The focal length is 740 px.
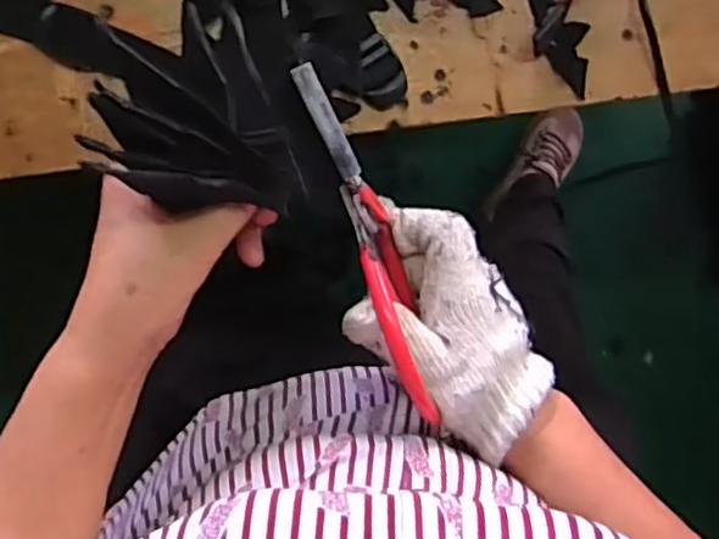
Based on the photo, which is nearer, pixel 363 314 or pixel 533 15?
pixel 363 314

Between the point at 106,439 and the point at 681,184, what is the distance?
1081 mm

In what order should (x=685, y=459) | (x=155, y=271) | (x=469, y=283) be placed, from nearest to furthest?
(x=155, y=271) → (x=469, y=283) → (x=685, y=459)

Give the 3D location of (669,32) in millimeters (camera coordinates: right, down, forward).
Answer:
(199, -152, 478)

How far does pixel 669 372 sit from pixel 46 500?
1.071 meters

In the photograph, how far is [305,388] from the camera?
46.5 cm

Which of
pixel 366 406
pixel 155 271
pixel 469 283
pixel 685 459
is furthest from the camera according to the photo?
pixel 685 459

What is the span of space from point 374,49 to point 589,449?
26.4 centimetres

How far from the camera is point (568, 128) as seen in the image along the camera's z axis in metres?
1.155

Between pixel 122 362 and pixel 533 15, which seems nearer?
pixel 122 362

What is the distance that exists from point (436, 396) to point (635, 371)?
93.3 cm

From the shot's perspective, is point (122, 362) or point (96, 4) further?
point (96, 4)

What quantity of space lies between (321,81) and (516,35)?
187 millimetres

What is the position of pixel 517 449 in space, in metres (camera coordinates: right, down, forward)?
(0.084, 0.096, 0.396)

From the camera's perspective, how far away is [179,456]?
0.463m

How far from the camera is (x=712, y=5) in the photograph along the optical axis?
482mm

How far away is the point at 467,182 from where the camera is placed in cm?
120.6

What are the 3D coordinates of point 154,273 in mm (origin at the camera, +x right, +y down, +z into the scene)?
(-94, 2, 339)

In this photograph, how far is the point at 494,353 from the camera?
0.380 m

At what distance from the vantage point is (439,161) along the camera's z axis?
118.8 centimetres

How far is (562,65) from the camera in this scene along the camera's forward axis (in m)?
0.477

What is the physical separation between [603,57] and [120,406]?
1.177 feet

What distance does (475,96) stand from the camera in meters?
0.473
